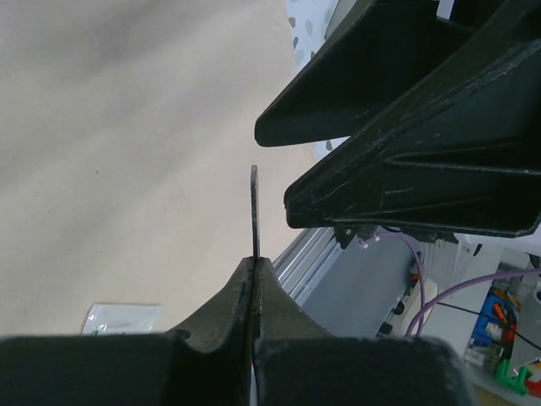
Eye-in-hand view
> What is the distance between the camera and point (80, 152)?
(A) 111 mm (B) 374 mm (C) 204 mm (D) 60 mm
C
> Estimate the true distance between point (80, 152) and point (7, 222).
(A) 30 mm (B) 54 mm
B
> Depth reading at point (385, 380)?
(A) 49 mm (B) 77 mm (C) 31 mm
C
> At what distance from the camera does point (192, 68) appear?
(A) 244 mm (B) 113 mm
A
> Kindly provide the distance between point (433, 130) and point (192, 68).
(A) 96 mm (B) 195 mm (C) 798 mm (D) 394 mm
B
